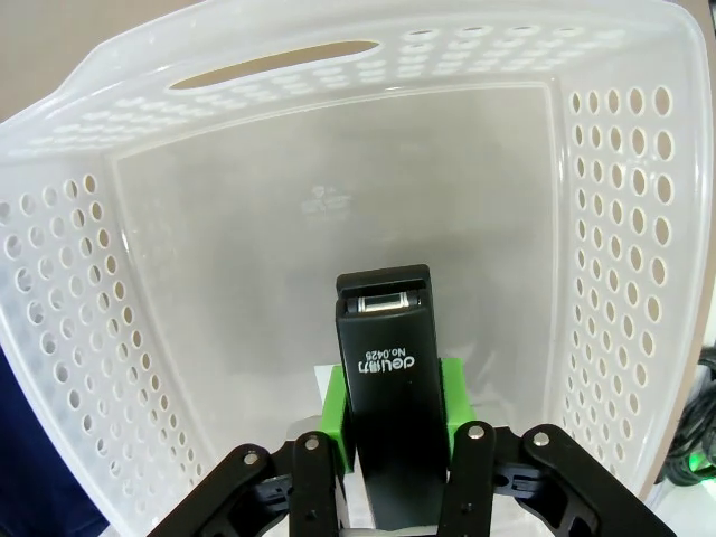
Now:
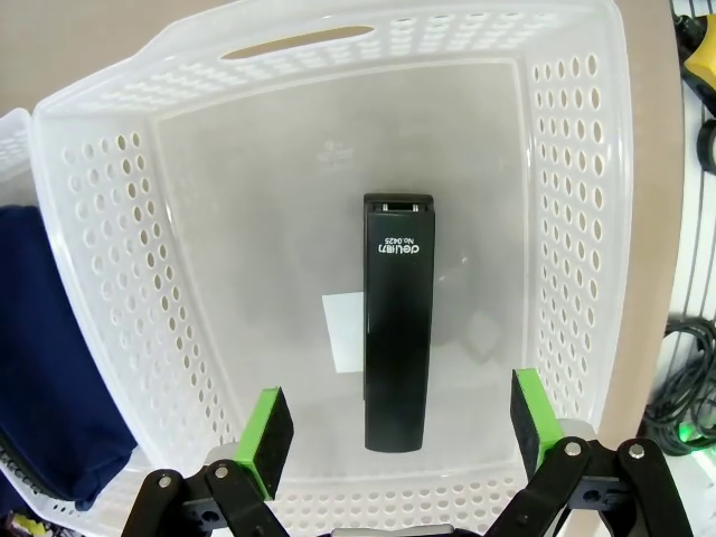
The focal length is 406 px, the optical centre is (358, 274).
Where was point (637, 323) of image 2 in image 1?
hidden
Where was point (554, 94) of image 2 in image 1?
[601, 131]
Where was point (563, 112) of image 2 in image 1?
[613, 155]
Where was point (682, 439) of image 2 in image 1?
[692, 468]
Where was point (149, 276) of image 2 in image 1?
[112, 347]
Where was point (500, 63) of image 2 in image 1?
[530, 87]
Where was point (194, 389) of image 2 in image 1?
[172, 464]
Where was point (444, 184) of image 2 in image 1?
[457, 239]
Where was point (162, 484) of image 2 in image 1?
on the gripper
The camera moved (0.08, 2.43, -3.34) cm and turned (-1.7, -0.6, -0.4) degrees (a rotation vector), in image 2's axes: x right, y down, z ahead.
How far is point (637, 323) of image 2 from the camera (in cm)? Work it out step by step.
Match in image 1: hidden, so can't triangulate
Depth ~ 21.2 cm
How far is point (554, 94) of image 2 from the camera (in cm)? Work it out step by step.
Match in image 1: (601, 131)
Lens distortion: too large to triangulate
Depth ~ 14.1 cm
